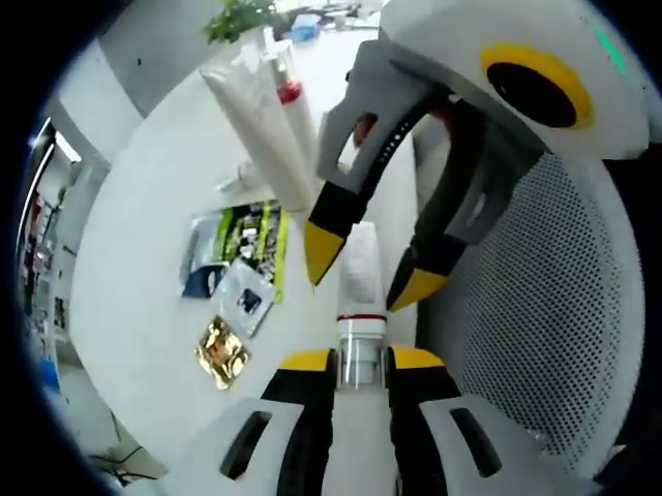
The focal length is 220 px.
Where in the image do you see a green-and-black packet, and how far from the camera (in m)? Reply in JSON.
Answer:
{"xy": [246, 234], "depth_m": 0.228}

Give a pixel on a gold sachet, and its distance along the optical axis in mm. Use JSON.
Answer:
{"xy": [221, 351], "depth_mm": 188}

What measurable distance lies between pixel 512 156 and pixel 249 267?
0.236 m

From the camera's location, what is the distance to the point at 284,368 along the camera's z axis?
80 millimetres

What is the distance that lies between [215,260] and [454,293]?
0.838 ft

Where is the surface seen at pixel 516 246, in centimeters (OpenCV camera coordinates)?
(12.4, -0.6, 13.2)

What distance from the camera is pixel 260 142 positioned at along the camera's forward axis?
0.370ft

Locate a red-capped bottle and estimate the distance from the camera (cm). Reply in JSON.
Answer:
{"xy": [286, 91], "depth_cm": 12.8}

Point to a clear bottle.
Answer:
(360,271)

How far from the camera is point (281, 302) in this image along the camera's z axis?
0.204m

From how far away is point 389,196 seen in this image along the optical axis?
0.233 m

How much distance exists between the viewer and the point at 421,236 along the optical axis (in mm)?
103

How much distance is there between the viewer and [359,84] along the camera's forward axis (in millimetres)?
63

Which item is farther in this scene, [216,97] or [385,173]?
[385,173]

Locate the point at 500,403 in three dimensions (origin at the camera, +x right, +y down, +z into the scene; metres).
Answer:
(0.106, 0.107, 0.103)

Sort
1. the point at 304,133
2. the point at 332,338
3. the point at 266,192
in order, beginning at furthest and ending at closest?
the point at 266,192
the point at 332,338
the point at 304,133

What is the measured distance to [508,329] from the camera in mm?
123

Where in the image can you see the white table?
(134,279)

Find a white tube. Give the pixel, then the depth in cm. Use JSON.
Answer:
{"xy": [260, 116], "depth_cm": 10.1}

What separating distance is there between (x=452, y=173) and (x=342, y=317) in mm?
94

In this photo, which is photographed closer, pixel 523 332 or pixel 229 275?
pixel 523 332

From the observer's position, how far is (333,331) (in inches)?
7.55
